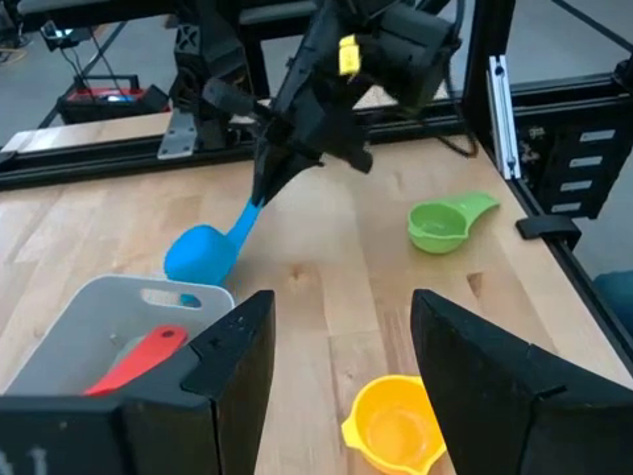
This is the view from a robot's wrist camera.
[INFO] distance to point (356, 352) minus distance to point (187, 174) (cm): -22.2
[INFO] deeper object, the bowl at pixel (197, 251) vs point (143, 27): point (143, 27)
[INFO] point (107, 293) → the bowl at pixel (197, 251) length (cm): 8.4
